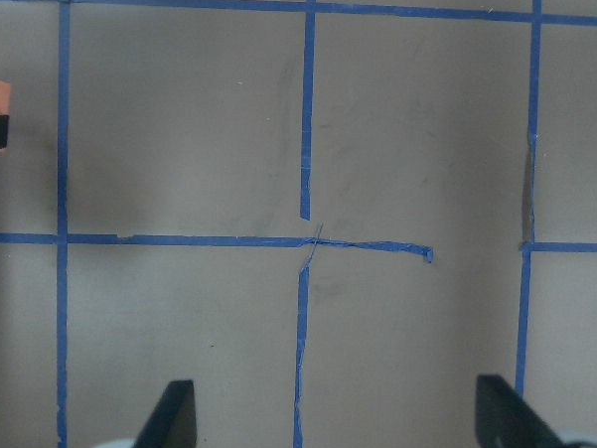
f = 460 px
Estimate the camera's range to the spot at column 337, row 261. Roughly 48.2 centimeters
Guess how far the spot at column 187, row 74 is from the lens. Roughly 46.1 centimeters
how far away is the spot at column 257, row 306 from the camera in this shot Roughly 48.1 centimeters
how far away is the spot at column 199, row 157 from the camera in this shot Roughly 46.7 centimeters
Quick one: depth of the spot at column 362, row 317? Roughly 48.8 centimeters
